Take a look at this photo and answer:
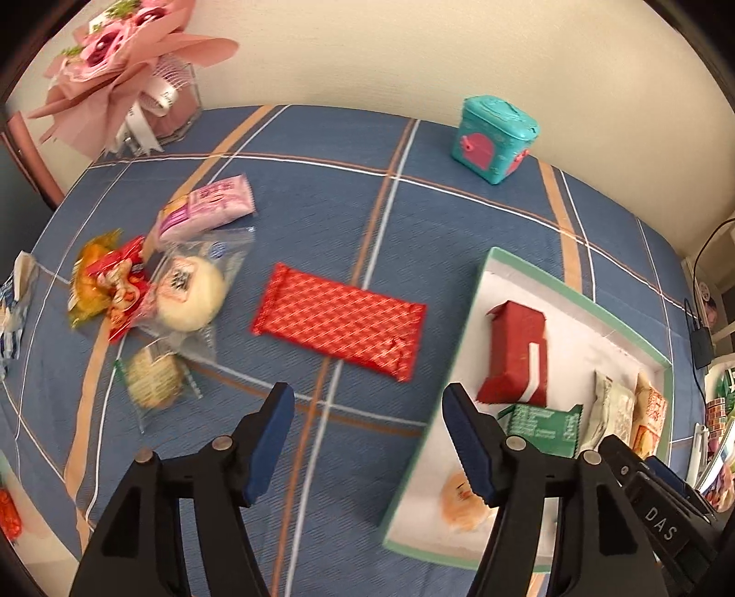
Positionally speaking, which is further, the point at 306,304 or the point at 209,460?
the point at 306,304

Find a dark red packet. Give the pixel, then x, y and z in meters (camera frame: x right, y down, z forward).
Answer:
(517, 354), at (0.104, 0.027, 0.174)

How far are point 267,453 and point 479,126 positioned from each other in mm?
321

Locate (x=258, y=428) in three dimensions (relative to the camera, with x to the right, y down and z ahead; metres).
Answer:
(-0.034, 0.036, 0.080)

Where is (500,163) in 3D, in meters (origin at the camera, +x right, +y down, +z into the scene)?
(0.145, -0.165, 0.249)

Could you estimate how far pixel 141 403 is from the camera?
0.150 m

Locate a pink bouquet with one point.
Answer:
(120, 60)

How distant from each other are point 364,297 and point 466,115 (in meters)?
0.230

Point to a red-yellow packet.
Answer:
(110, 285)

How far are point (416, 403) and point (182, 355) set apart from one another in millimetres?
173

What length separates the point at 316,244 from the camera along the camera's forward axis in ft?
0.745

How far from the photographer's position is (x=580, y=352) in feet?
0.669

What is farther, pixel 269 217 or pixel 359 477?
pixel 269 217

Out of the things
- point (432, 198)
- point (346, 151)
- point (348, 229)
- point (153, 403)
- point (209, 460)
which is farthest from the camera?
point (346, 151)

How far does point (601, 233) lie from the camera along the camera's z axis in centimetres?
26.6

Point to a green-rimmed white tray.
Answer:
[469, 331]

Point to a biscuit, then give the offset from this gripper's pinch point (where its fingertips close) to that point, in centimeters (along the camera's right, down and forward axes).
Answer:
(152, 377), offset (-15.6, 1.0, 2.9)

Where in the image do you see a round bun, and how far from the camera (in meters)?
(193, 294), 0.167 meters

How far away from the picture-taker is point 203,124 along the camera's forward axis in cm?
31.7

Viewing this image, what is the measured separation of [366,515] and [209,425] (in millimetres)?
126

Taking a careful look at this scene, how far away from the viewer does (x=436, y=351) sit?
20.0cm

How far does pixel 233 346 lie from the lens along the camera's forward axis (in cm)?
19.2

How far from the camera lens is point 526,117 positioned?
0.219 m
